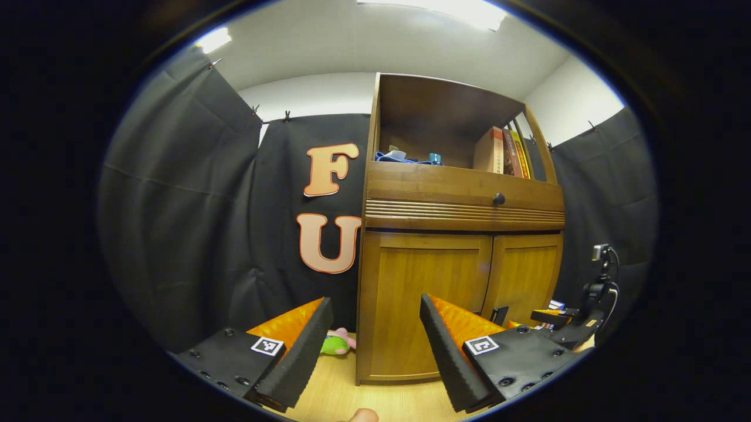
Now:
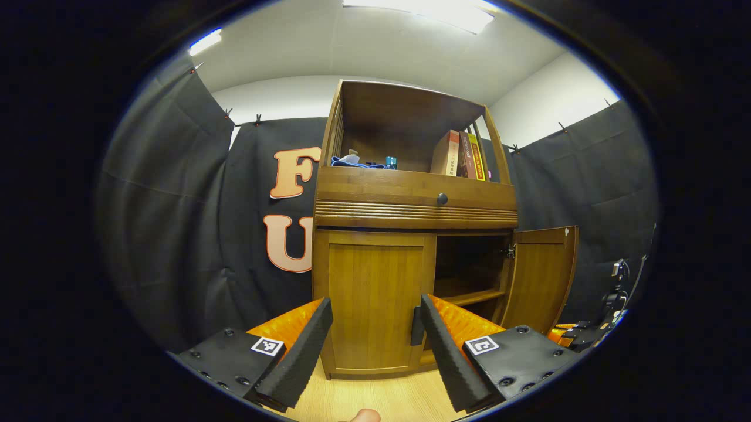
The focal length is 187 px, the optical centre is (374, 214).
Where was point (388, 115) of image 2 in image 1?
[427, 110]
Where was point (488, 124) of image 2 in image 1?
[530, 121]
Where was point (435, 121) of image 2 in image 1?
[474, 117]
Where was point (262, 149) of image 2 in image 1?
[294, 145]
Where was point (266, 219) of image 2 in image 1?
[300, 218]
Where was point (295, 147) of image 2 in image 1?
[328, 144]
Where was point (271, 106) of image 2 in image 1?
[299, 103]
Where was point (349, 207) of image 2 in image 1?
[403, 206]
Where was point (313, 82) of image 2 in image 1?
[339, 80]
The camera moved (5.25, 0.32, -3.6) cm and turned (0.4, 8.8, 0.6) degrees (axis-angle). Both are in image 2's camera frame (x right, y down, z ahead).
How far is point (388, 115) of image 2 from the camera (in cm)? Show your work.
Same point in image 1: (427, 110)
Lens distortion: too large to triangulate
Depth by eye ≈ 70.7 cm
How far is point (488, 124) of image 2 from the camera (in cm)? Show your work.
Same point in image 1: (530, 121)
Lens distortion: too large to triangulate
Depth by eye ≈ 55.9 cm
